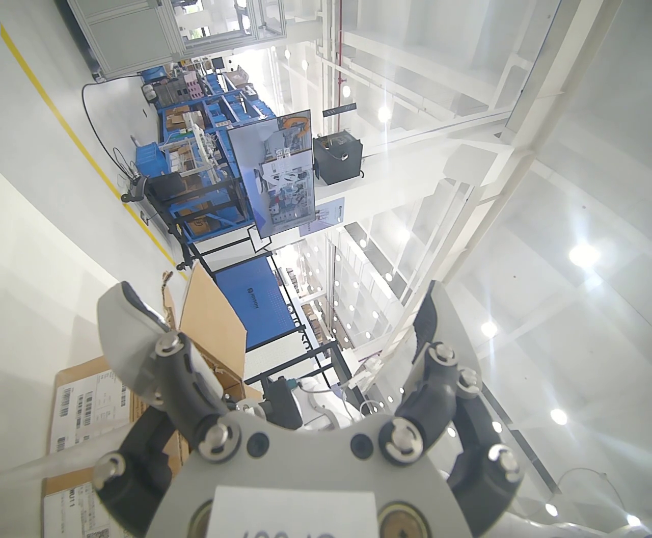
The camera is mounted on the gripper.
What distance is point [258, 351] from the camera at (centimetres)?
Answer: 328.1 cm
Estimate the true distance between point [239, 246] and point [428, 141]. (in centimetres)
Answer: 358.3 cm
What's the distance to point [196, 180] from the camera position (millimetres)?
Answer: 2711 mm
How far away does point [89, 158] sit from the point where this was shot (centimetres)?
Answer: 168.0 cm
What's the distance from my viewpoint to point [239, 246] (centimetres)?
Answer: 356.4 cm
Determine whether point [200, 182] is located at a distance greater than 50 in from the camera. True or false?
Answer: true
